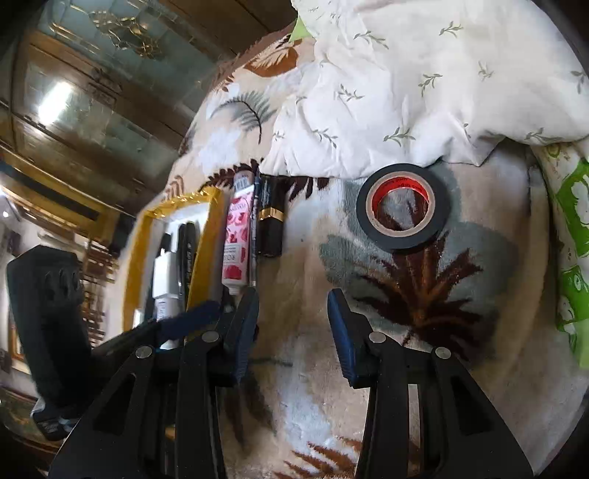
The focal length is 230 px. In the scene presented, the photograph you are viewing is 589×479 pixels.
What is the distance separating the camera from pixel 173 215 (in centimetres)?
30.6

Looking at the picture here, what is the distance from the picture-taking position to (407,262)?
0.426 ft

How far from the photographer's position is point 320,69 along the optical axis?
161mm

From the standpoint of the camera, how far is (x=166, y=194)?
0.396m

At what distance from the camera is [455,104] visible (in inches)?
3.87

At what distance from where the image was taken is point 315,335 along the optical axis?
149 millimetres

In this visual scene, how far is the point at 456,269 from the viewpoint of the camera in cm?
10.9

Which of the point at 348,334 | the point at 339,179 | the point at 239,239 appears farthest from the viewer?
the point at 239,239

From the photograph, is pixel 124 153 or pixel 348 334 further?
pixel 124 153

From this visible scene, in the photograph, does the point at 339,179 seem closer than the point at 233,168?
Yes

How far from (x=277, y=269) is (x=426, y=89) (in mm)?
180

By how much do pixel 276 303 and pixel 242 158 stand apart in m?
0.187

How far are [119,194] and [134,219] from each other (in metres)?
0.502

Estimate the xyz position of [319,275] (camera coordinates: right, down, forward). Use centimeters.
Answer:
(1.9, 2.5, 16.3)

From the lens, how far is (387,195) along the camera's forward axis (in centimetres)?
15.1

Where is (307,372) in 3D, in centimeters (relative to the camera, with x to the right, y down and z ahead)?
(1.1, 9.3, 14.3)

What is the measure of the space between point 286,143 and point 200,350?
178mm
